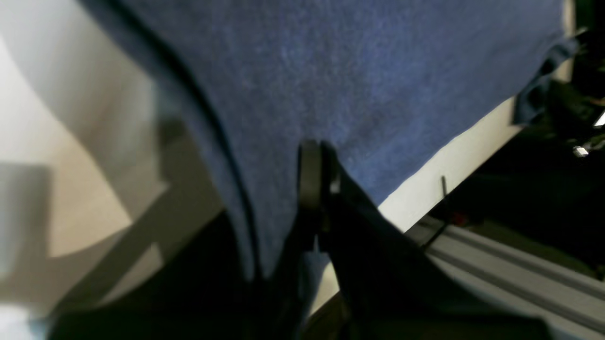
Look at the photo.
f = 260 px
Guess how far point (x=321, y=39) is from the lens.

4.3 inches

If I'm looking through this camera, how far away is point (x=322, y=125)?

4.9 inches

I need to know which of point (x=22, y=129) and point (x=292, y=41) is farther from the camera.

Point (x=292, y=41)

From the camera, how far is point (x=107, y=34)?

3.0 inches

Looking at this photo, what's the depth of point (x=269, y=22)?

3.8 inches

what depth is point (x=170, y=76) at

3.3 inches

